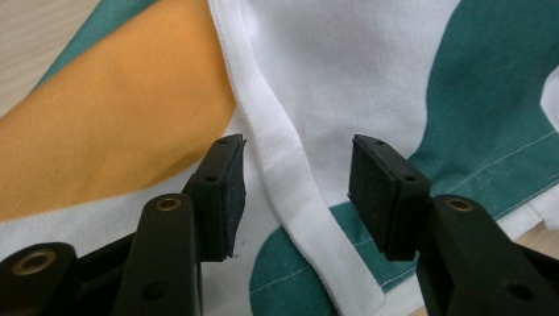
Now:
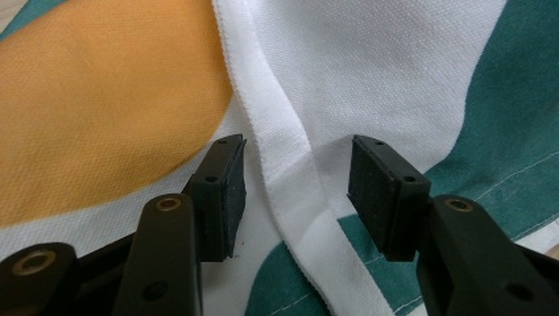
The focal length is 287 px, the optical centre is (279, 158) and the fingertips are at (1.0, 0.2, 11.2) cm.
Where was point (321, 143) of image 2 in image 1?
[311, 141]
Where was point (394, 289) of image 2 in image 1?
[381, 266]
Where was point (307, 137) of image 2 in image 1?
[299, 137]
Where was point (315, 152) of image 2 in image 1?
[306, 149]
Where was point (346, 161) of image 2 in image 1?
[331, 157]
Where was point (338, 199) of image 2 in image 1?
[328, 190]
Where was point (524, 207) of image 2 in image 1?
[497, 193]
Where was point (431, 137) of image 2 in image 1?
[401, 133]
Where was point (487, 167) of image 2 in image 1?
[457, 158]
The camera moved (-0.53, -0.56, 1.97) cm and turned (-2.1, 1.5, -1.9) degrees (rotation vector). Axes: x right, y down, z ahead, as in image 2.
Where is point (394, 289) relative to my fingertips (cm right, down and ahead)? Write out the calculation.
In image 1: (381, 266)
Lens distortion: small
Corrected for the turn = (381, 266) rotated by (2.1, -1.5, 1.9) degrees = (368, 256)
Parallax in y = 256 − 289 = -33 px
Pixels from centre = 256 − 158 = 98 px
Depth = (focal length × move down − pixels from centre × move ahead) / parallax = (287 × (-0.56) − 98 × 1.97) / (-33) = (-160.72 − 193.06) / (-33) = -353.78 / (-33) = 10.7 cm
Right of the camera = (x − centre x) × depth / focal length = (394 − 279) × 10.7 / 287 = 4.3 cm
Down from the camera = (y − centre y) × depth / focal length = (289 − 158) × 10.7 / 287 = 4.9 cm
Offset = (right, down, depth) − fingertips = (4.3, 4.9, 10.7) − (1.0, 0.2, 11.2) = (3.3, 4.7, -0.5) cm
Between the fingers? no
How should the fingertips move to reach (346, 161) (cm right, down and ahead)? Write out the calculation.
In image 1: (331, 157)
Lens distortion: small
Corrected for the turn = (331, 157) rotated by (2.1, -1.5, 1.9) degrees = (323, 148)
Parallax in x = 323 − 346 = -23 px
Pixels from centre = 323 − 279 = 44 px
Depth = (focal length × move right − pixels from centre × move ahead) / parallax = (287 × (-0.53) − 44 × 1.97) / (-23) = (-152.11 − 86.68) / (-23) = -238.79 / (-23) = 10.4 cm
Right of the camera = (x − centre x) × depth / focal length = (346 − 279) × 10.4 / 287 = 2.4 cm
Down from the camera = (y − centre y) × depth / focal length = (161 − 158) × 10.4 / 287 = 0.1 cm
Offset = (right, down, depth) − fingertips = (2.4, 0.1, 10.4) − (1.0, 0.2, 11.2) = (1.4, -0.1, -0.8) cm
Between the fingers? yes
